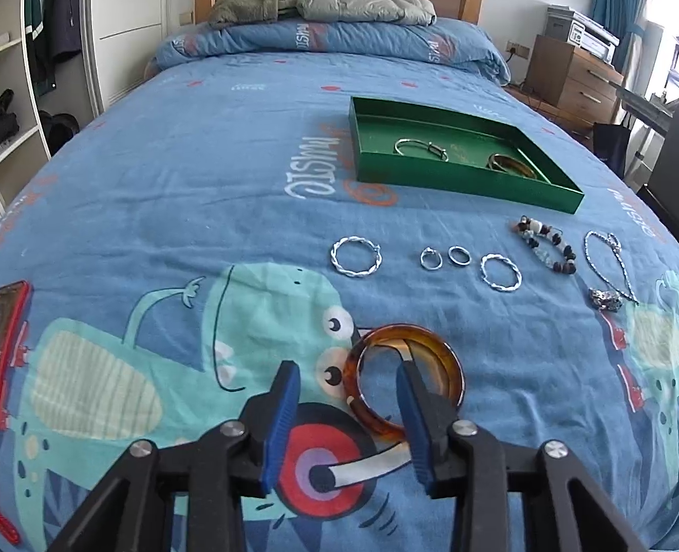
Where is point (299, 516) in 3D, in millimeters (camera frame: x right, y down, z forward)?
(-22, 126, 130)

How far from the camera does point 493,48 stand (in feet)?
3.452

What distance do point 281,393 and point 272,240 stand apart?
174 millimetres

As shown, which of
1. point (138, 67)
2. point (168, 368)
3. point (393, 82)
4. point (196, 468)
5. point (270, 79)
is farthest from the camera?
point (138, 67)

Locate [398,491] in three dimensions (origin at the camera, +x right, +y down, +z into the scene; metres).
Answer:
(0.032, 0.118, 0.142)

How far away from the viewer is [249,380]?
18.0 centimetres

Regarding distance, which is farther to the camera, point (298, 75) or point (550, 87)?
point (550, 87)

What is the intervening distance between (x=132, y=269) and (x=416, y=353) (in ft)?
0.768

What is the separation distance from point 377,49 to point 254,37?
19.54 inches

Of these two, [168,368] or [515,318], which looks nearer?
[168,368]

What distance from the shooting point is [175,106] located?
51.7 centimetres

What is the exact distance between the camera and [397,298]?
22.3 cm

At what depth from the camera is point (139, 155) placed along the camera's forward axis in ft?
1.188

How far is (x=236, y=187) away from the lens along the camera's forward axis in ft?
0.980

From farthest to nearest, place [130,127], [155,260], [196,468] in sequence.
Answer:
[130,127], [155,260], [196,468]

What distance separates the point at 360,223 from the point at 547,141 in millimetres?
600

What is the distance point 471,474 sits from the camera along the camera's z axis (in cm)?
5.7

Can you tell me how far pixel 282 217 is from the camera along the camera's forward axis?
0.887 ft

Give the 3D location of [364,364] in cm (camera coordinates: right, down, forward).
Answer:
(1.5, 5.5, 19.2)

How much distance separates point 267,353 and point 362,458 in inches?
3.39

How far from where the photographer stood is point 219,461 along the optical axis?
6.2cm

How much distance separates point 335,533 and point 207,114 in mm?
580

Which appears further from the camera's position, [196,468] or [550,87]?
[550,87]
